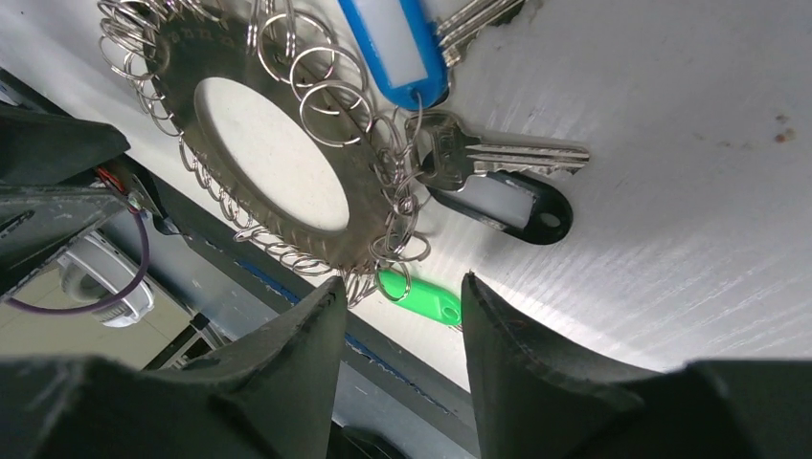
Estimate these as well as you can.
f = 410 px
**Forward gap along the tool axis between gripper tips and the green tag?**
1.6 centimetres

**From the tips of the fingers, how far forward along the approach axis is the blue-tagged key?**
2.5 centimetres

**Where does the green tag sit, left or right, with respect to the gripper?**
right

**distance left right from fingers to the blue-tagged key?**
left by 0.3 centimetres

